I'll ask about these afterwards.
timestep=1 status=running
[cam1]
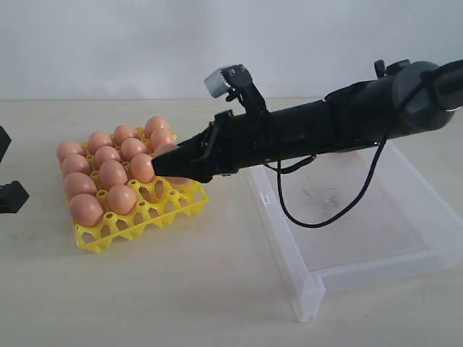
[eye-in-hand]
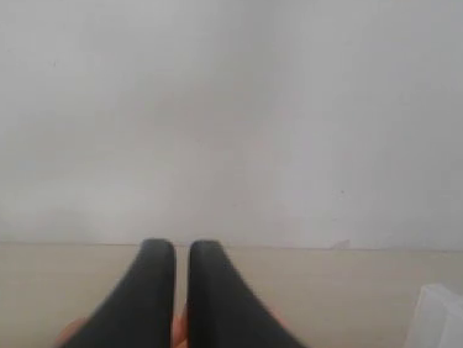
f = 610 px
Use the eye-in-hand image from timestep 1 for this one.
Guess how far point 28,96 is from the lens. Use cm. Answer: 52.2 cm, roughly.
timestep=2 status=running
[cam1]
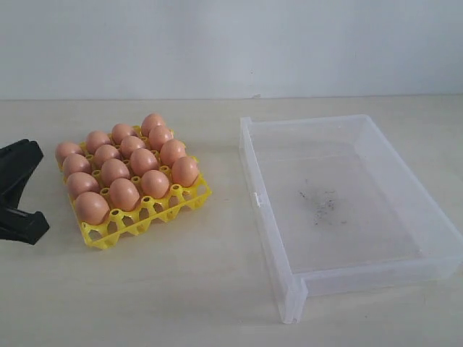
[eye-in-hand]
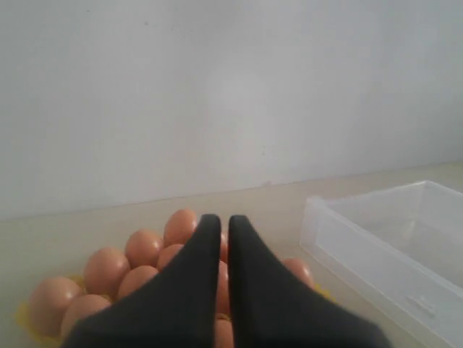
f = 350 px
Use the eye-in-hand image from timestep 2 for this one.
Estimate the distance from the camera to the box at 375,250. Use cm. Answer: That's 38.5 cm.
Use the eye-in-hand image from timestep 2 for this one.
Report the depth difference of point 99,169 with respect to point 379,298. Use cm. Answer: Looks like 16.5 cm.
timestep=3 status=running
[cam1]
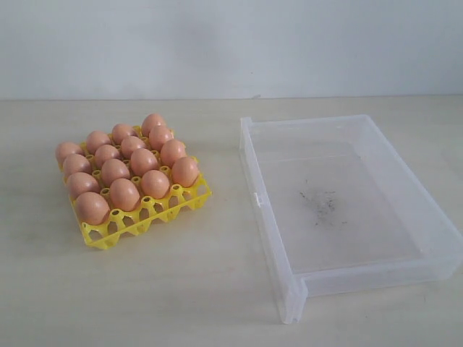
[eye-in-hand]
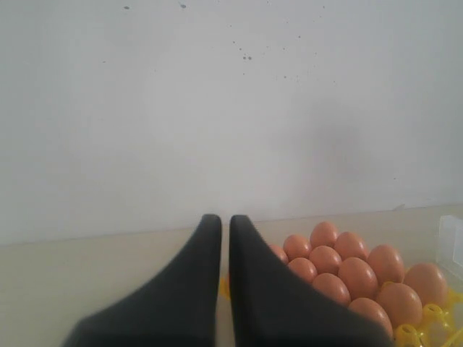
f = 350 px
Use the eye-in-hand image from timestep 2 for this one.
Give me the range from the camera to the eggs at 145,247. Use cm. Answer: 36.7 cm or so.
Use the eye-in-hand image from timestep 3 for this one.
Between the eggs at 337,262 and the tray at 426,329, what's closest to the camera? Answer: That's the tray.
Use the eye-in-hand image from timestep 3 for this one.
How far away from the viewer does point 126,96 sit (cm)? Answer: Estimated at 63.1 cm.
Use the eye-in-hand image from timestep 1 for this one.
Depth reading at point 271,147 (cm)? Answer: Roughly 60.5 cm from the viewpoint.
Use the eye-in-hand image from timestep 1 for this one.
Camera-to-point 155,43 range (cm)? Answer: Close to 53.2 cm.
